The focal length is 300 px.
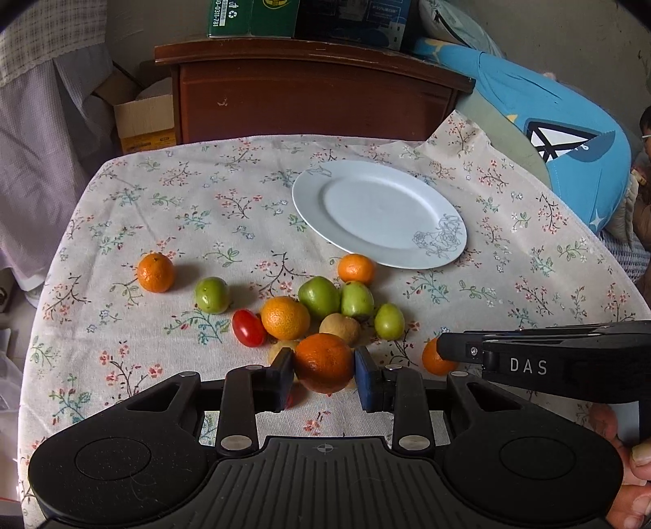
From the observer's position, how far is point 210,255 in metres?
0.264

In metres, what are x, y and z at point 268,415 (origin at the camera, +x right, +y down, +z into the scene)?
(-0.037, 0.086, 0.179)

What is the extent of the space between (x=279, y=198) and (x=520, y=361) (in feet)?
0.958

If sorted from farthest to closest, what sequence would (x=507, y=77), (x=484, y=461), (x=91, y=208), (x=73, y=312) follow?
(x=507, y=77), (x=91, y=208), (x=73, y=312), (x=484, y=461)

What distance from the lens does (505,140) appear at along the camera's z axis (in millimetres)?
363

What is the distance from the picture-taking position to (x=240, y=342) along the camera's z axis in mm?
213

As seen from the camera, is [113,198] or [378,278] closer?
[378,278]

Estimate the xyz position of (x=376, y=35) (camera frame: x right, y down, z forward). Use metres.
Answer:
(0.104, -0.513, 0.474)

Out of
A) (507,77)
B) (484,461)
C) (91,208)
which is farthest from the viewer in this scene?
(507,77)

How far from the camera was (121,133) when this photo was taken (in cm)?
42.2

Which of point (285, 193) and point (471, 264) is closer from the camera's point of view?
point (471, 264)

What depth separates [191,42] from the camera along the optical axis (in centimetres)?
26.5

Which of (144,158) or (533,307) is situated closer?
(533,307)

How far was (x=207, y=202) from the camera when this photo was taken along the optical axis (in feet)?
1.032

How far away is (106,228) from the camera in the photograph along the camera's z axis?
0.263m

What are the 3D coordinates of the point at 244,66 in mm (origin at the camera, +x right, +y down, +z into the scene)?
(-110, -289, 322)

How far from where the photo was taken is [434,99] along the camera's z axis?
0.426 m

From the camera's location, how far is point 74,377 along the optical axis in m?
0.158

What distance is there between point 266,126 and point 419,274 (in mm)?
314

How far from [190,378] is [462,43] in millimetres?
666

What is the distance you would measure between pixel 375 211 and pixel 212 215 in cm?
17.9

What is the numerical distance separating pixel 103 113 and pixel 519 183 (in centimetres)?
69.6

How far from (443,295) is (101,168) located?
47.2 cm
